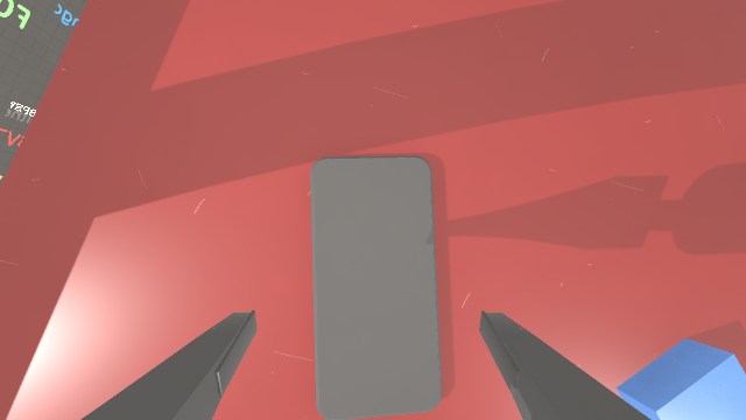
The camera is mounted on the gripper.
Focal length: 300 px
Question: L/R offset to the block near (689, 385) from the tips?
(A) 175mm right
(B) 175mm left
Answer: A

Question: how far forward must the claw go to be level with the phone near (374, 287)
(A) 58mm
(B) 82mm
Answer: A

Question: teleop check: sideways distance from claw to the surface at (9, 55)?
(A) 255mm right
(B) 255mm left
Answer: B

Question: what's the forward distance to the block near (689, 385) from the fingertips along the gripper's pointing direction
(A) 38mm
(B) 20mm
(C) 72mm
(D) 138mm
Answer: A

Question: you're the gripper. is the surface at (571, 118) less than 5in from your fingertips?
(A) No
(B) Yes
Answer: A

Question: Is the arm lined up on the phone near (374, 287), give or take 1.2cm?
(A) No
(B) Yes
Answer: A

